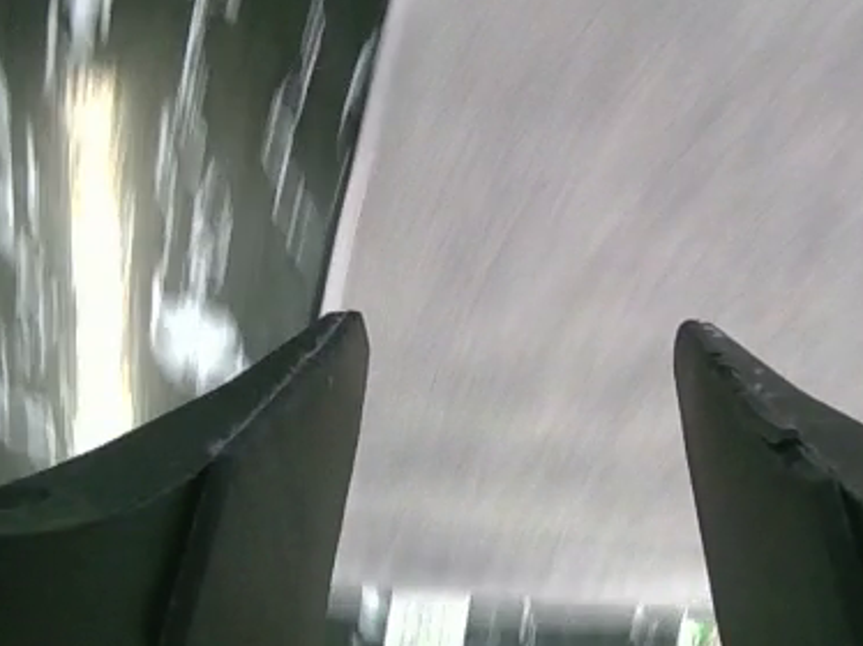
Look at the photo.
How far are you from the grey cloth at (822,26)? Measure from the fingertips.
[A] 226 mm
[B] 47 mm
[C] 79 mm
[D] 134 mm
A
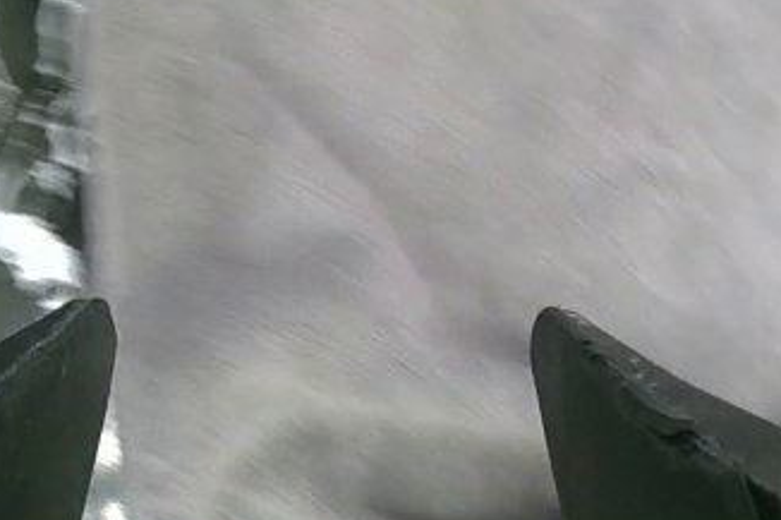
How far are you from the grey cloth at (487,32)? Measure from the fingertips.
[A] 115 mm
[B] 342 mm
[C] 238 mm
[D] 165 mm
D
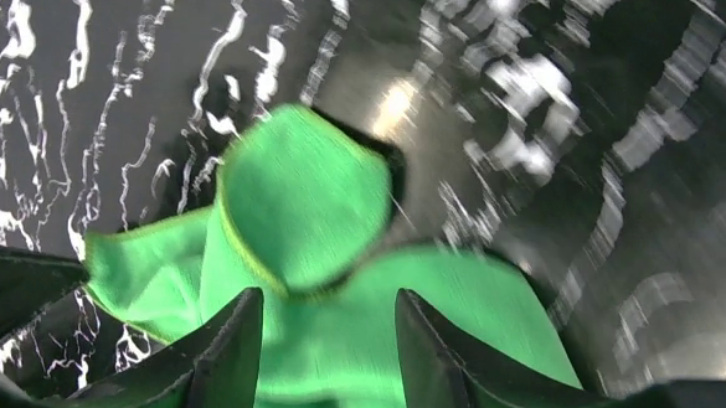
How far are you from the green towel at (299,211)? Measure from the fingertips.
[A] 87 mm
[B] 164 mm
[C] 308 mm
A
